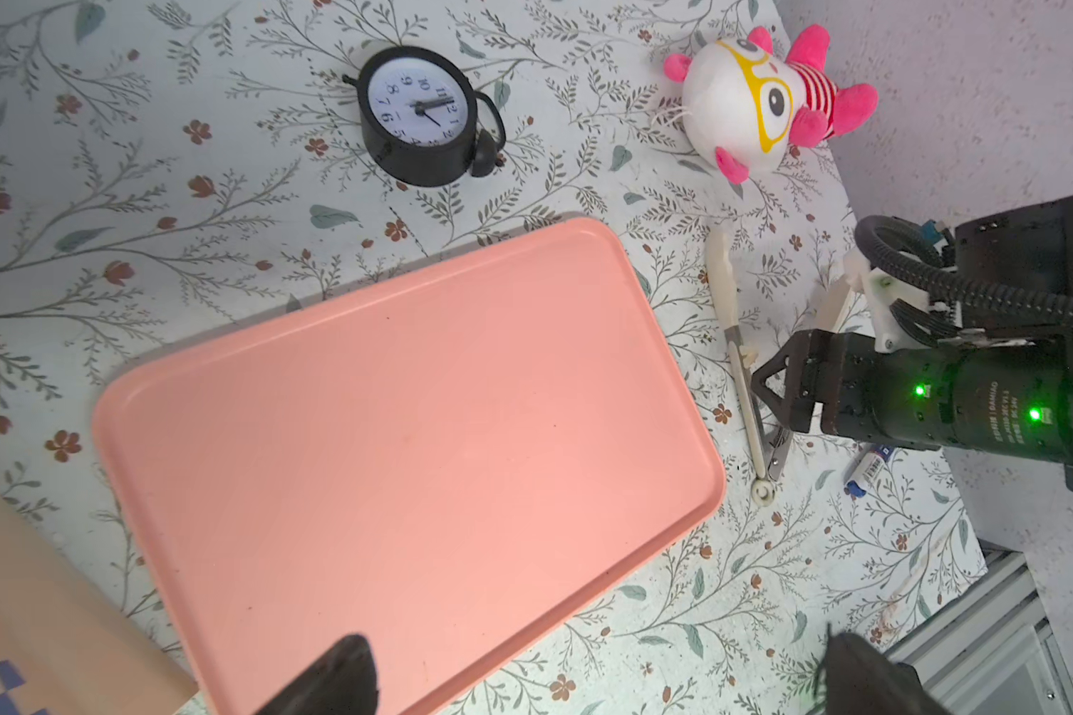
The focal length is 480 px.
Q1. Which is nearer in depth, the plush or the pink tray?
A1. the pink tray

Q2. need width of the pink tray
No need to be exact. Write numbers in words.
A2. twenty-seven centimetres

